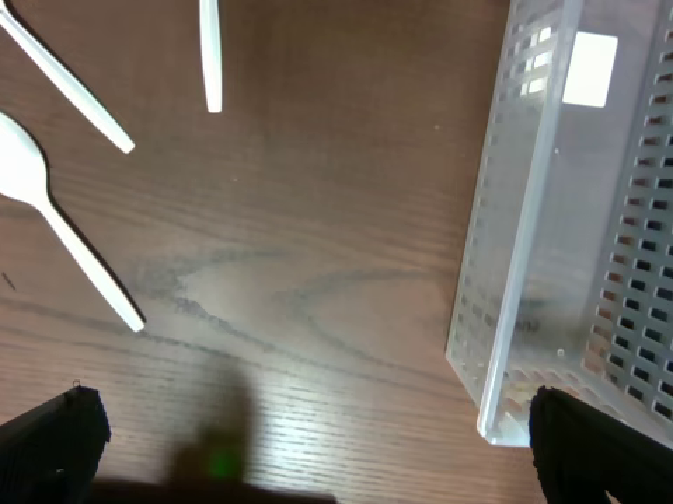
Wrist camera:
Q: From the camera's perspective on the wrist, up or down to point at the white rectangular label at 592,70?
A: Up, in its own frame.
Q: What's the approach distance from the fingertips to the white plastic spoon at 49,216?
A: Approx. 19.8 centimetres.
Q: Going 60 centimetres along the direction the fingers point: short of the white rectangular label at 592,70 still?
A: No.
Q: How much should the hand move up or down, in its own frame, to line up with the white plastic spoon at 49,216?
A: Move 3.4 centimetres down.
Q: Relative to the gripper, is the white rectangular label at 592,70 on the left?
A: No.
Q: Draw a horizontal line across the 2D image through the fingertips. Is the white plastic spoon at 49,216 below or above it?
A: In the 2D image, the white plastic spoon at 49,216 is above the fingertips.
